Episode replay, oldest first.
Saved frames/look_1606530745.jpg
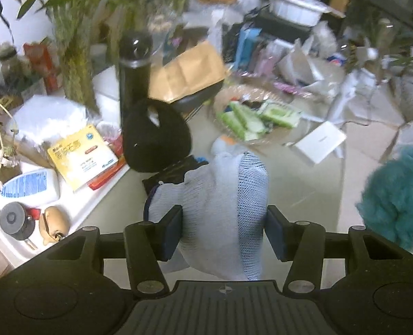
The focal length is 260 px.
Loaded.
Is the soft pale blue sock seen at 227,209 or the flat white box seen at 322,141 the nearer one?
the soft pale blue sock
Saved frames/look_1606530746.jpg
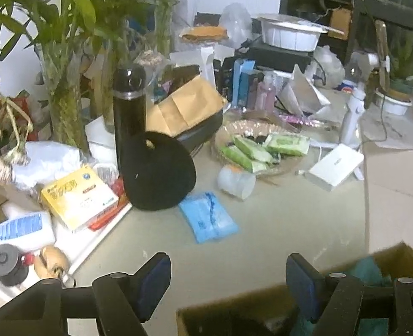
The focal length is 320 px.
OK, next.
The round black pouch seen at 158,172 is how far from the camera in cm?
53.0 cm
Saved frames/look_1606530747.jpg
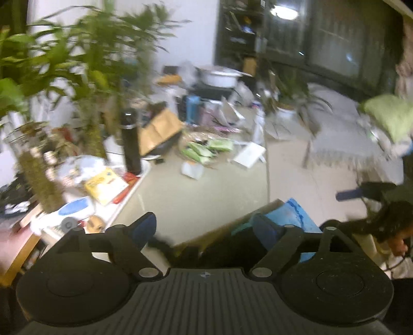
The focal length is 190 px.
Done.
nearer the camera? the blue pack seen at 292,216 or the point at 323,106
the blue pack seen at 292,216
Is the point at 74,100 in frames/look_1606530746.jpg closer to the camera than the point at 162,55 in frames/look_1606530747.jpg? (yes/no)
yes
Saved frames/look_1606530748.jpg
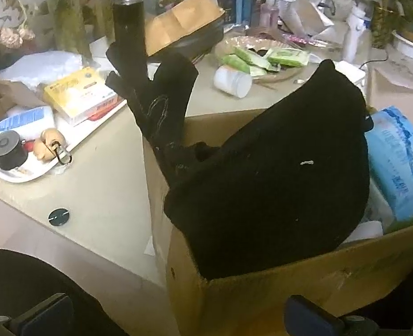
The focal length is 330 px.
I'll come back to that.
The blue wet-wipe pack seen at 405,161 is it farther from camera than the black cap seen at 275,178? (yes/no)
yes
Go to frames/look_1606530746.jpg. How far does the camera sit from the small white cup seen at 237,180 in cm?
60.6 cm
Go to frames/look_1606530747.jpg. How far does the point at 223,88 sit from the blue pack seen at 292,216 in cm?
91.4 cm
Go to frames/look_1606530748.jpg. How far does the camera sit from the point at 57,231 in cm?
41.2 cm
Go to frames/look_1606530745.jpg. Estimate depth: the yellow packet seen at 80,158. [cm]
44.4 cm
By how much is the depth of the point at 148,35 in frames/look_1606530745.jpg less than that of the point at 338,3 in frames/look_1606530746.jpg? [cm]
91.8 cm
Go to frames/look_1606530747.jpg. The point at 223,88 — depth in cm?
104.6 cm
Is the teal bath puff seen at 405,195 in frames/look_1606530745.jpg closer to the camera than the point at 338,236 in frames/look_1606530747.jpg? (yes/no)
no
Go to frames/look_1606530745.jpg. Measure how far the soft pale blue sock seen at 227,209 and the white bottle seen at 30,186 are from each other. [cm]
41.5 cm
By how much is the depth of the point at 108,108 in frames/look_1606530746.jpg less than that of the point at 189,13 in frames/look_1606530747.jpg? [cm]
37.4 cm
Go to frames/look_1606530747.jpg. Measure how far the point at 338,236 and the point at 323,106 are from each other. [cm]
210.5 cm
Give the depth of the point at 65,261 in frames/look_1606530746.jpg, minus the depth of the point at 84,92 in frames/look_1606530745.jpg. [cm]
-9.3 cm
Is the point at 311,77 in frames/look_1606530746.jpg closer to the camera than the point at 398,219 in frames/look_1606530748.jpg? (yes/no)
no
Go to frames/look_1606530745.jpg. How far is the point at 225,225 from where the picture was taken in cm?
13.4 cm
